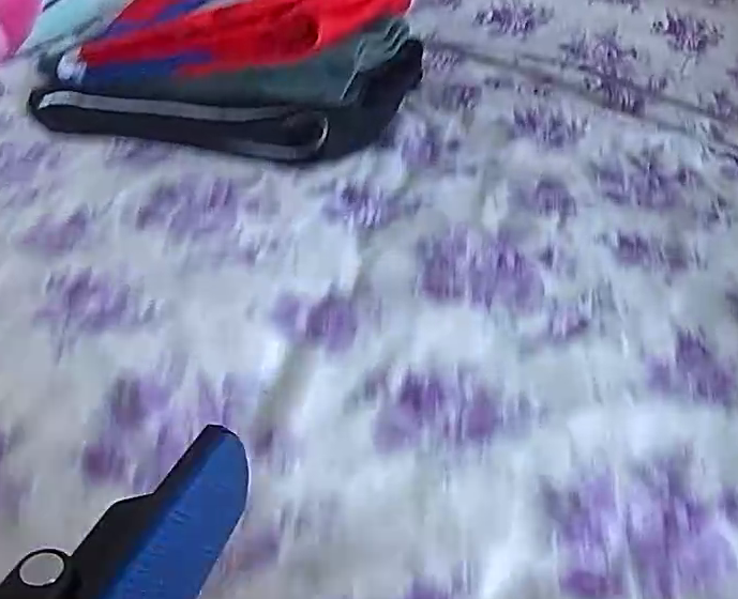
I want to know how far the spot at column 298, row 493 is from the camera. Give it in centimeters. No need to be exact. About 21 centimeters from the camera.
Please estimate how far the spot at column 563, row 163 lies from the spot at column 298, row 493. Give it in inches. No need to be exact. They're about 12 inches apart.
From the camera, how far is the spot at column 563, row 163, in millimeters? 408 millimeters or so.
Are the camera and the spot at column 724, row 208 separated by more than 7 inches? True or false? true
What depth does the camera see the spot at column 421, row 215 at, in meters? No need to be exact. 0.35 meters or so.
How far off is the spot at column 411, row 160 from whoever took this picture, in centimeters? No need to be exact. It's about 41 centimeters away.
